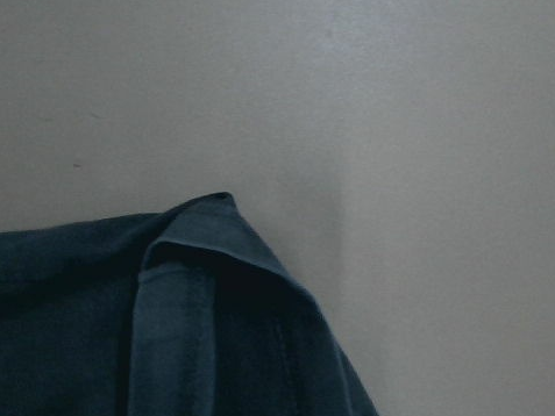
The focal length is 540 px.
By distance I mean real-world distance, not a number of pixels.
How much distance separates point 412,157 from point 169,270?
0.118 m

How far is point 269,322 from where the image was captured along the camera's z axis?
0.206m

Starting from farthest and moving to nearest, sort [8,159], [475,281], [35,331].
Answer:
[475,281] > [8,159] > [35,331]

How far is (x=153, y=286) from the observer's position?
0.643 ft

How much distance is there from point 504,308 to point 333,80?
0.129 m

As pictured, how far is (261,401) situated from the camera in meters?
0.206

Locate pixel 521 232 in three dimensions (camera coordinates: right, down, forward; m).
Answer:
(0.113, 0.012, 0.245)

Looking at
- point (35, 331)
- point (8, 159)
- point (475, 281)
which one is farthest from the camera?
point (475, 281)

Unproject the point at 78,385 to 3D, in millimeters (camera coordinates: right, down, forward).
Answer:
(-69, 62, 192)

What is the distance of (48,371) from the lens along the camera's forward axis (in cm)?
19.0

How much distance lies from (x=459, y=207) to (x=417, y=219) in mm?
21

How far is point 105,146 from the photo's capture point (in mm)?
219

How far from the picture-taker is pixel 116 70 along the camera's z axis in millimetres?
223

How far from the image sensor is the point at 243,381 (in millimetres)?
204

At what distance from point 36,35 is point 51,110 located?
32 millimetres

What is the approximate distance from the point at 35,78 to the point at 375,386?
187mm

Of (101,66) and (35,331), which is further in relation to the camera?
(101,66)

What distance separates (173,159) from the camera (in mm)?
223

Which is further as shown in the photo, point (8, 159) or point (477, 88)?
point (477, 88)

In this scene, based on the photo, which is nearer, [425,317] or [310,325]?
[310,325]

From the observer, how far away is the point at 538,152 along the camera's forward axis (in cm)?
25.0

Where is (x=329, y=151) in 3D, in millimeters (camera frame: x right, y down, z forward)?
(23, -25, 233)

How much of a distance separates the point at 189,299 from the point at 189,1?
12.6 centimetres
